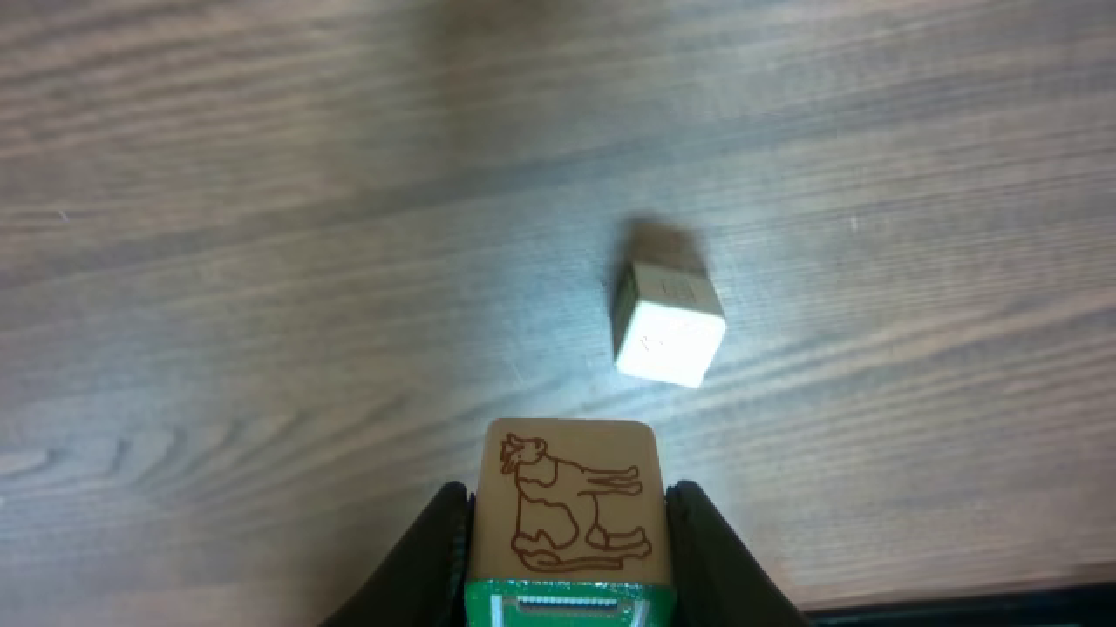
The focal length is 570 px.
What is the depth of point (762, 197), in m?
0.194
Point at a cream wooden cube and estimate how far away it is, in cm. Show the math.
Location: (668, 319)
Edge pixels: (657, 381), (679, 271)
Apparent span = sqrt((679 - 657)**2 + (381 - 271)**2) = 112 px
True span ~ 4.0 cm
Distance = focal length * true span / apparent span = 570 * 4.0 / 112 = 20.4 cm
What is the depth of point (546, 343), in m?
0.231
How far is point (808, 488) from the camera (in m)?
0.276
